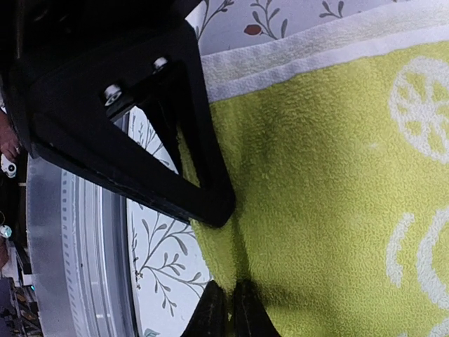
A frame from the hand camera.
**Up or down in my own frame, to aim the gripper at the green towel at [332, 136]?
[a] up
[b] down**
a

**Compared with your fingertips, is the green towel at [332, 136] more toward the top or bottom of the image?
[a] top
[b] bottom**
a

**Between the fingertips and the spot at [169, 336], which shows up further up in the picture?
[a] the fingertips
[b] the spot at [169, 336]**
a

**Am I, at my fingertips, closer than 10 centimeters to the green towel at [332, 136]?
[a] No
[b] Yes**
b

